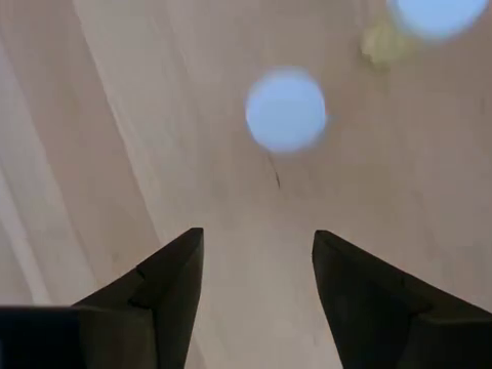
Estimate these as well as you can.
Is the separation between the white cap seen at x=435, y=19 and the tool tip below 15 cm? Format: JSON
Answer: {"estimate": true}
